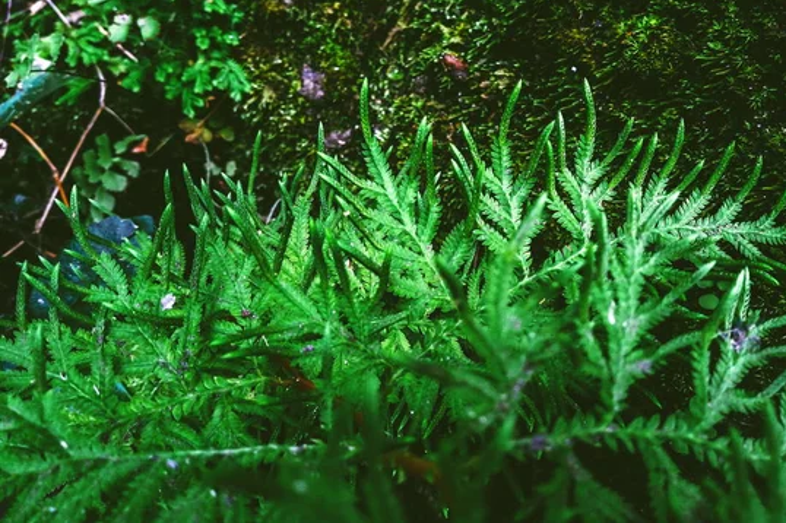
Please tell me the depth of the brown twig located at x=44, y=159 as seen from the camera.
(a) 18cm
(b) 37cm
(b)
